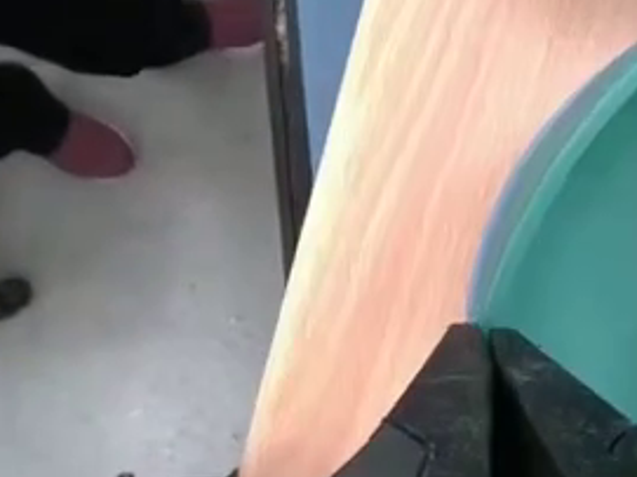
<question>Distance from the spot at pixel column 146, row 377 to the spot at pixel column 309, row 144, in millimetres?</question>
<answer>1028</answer>
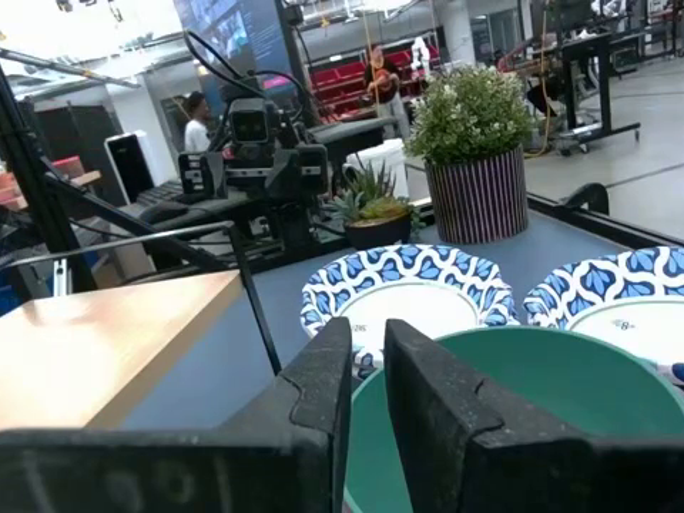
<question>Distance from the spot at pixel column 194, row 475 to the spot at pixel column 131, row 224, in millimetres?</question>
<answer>770</answer>
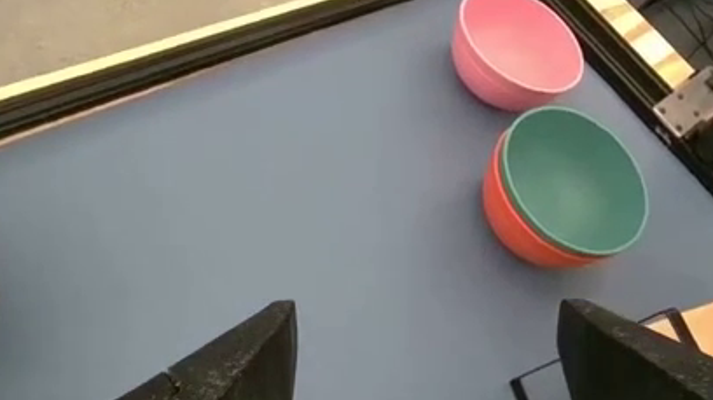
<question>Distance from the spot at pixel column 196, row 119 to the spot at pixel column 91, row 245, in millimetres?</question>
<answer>146</answer>
